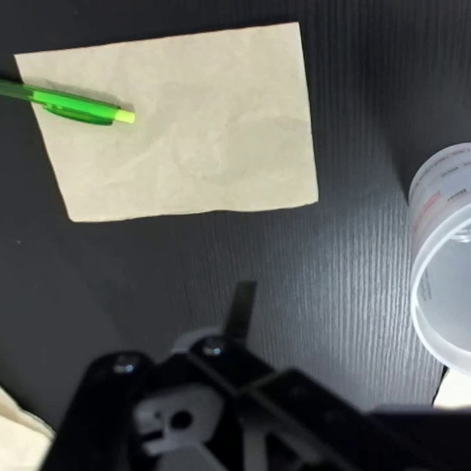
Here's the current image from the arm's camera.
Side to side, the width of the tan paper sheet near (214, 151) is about 10.5 centimetres.
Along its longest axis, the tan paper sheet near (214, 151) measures 16.4 centimetres.
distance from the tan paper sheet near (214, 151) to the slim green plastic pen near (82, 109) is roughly 7.8 centimetres
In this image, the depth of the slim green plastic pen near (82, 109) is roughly 28.5 centimetres.
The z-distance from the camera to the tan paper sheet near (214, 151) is 29.7 centimetres.
